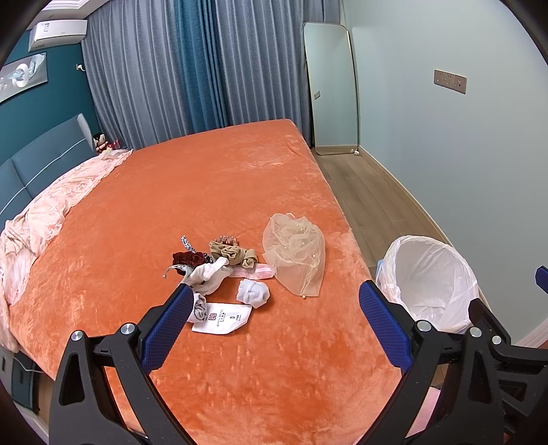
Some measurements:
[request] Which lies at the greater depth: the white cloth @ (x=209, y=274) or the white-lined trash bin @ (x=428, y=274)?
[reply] white-lined trash bin
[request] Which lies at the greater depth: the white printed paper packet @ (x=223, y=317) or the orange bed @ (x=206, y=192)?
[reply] orange bed
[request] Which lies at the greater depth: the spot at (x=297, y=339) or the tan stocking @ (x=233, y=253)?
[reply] tan stocking @ (x=233, y=253)
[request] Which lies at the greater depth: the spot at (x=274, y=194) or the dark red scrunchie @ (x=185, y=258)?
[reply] spot at (x=274, y=194)
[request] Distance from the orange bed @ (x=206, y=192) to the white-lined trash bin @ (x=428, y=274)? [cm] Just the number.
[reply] 77.3
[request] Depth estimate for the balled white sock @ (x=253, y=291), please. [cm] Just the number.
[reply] 36.4
